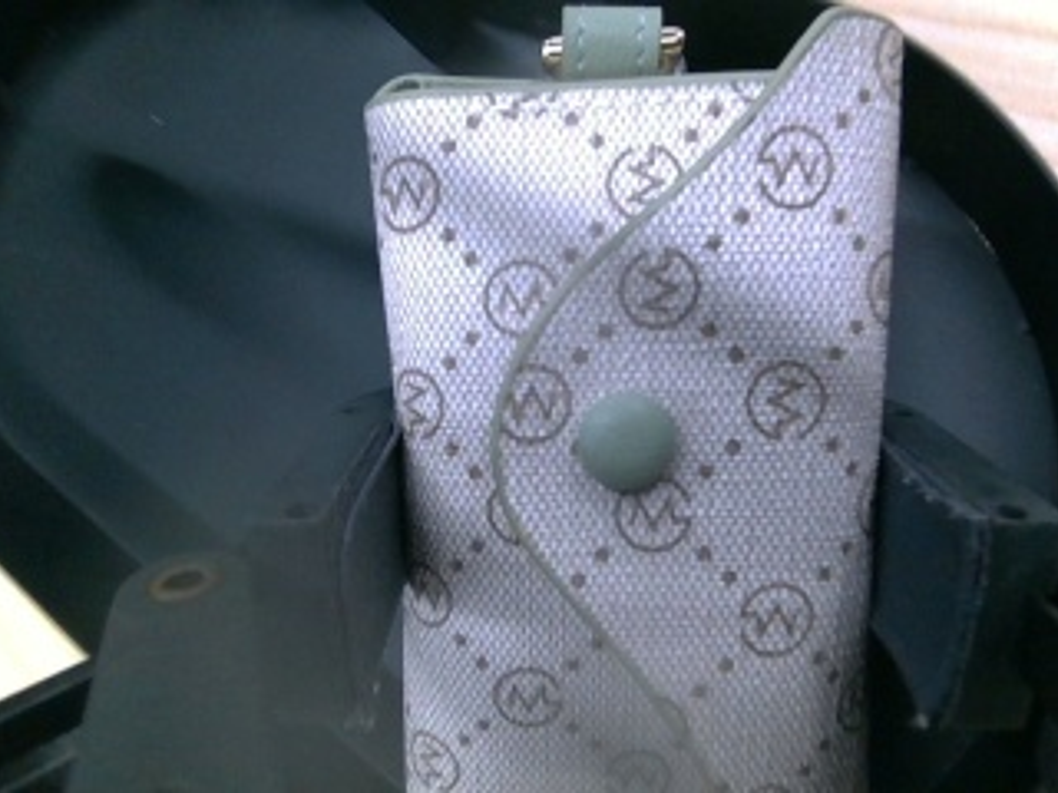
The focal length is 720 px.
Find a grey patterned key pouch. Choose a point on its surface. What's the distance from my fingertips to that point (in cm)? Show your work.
Where the fingertips would meet: at (610, 451), depth: about 11.2 cm
Grey patterned key pouch: at (649, 447), depth: about 7.7 cm
Forward = object depth - fingertip depth = 7.7 - 11.2 = -3.5 cm
Right of the fingertips: about 0.1 cm
Down from the fingertips: about -0.3 cm
Distance = sqrt(forward^2 + right^2 + down^2) = sqrt((-3.5)^2 + 0.1^2 + (-0.3)^2) = 3.5 cm
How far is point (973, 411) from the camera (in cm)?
10.7
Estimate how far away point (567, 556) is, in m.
0.082
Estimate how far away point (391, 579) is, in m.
0.086
